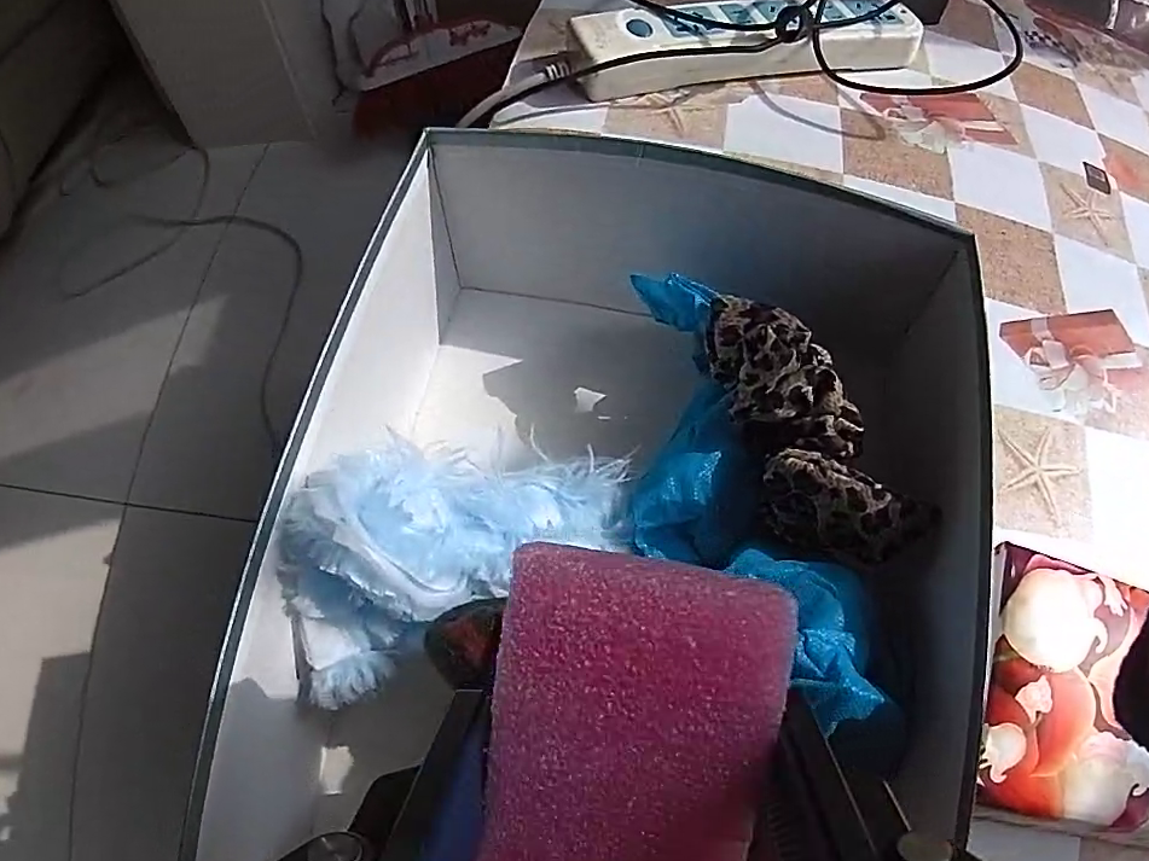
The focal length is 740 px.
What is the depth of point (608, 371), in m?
0.32
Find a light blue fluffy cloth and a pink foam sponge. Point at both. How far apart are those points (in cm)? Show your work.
Light blue fluffy cloth: pixel (392, 535), depth: about 19.9 cm
Pink foam sponge: pixel (640, 678), depth: about 10.5 cm
Difference in the image plane: about 6.9 cm
Depth difference = 19.9 - 10.5 = 9.4 cm
Total distance = sqrt(difference in the image plane^2 + depth difference^2) = sqrt(6.9^2 + 9.4^2) = 11.7 cm
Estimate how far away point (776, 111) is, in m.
0.38
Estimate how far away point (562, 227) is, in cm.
28.0
